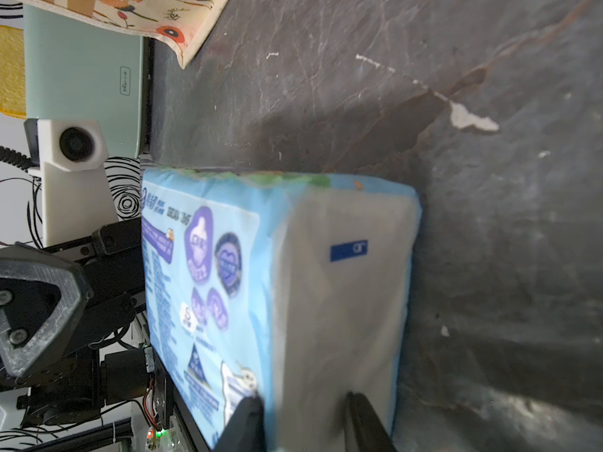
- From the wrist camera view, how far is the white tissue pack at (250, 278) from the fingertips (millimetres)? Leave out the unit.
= 43
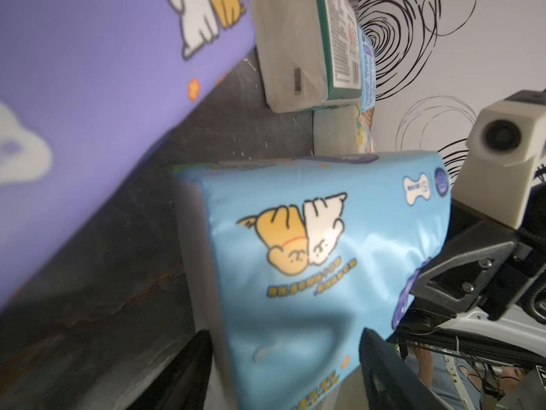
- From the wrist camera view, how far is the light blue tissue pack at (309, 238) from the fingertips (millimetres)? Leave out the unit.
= 44
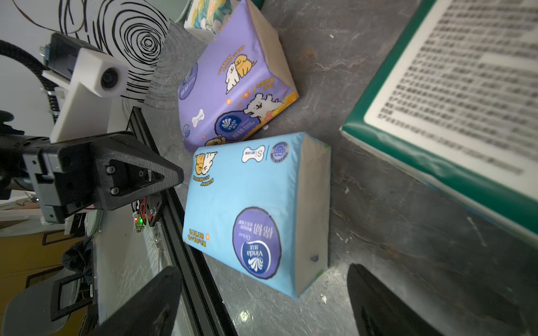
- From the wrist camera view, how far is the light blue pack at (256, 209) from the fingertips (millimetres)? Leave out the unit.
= 44
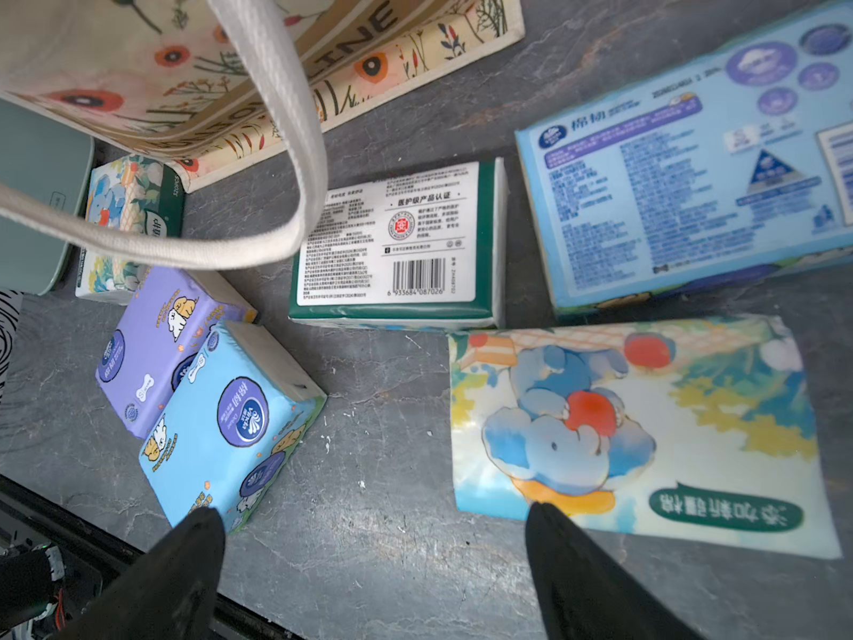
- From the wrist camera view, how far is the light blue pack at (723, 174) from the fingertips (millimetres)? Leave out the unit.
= 193
